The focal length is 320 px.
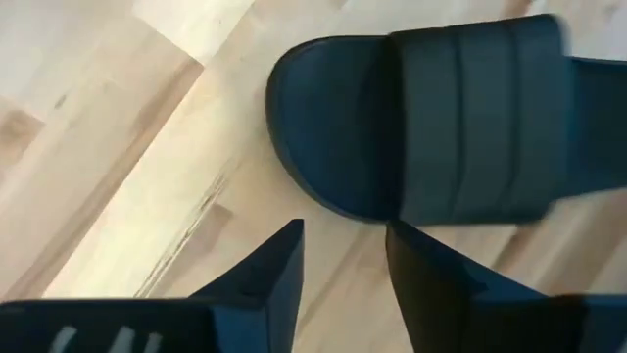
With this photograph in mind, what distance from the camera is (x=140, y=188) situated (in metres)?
0.171

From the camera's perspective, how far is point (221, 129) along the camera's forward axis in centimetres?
17.7

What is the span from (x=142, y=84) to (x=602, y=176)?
279mm

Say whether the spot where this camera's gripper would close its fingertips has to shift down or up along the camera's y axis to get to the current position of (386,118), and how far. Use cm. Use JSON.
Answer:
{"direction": "up", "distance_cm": 4.9}

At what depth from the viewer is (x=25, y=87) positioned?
154 mm

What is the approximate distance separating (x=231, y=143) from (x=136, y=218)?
65 mm

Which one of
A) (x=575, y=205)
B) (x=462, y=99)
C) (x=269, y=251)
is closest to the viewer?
(x=269, y=251)

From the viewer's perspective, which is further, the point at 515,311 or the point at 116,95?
the point at 116,95

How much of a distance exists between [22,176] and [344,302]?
19.1 cm

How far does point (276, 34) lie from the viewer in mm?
177

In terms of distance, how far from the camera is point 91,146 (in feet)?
0.535

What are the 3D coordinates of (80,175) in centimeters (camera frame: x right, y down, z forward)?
(-12.3, -0.1, 16.3)

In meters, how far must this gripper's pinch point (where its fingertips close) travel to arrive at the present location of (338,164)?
0.060

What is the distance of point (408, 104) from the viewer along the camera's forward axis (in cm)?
14.6

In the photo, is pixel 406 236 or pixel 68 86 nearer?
pixel 406 236

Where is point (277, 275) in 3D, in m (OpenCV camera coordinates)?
(-0.008, 0.020, 0.066)

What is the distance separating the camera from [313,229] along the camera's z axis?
0.641ft

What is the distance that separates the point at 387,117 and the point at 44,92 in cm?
17.1

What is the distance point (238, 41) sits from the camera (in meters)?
0.173

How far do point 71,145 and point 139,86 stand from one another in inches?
1.79

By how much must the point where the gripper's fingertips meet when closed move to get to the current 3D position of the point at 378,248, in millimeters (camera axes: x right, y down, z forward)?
(29, 28, 97)

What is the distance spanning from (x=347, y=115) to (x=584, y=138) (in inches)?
6.00

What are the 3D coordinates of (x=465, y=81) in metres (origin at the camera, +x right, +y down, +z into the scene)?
(0.067, -0.044, 0.144)

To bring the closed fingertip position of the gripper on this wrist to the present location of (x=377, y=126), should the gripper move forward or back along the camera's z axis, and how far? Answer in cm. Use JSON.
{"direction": "forward", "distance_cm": 5.4}

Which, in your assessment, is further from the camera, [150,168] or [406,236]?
[150,168]

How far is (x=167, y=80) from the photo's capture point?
167mm

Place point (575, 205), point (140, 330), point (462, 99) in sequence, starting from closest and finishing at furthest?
point (140, 330) → point (462, 99) → point (575, 205)
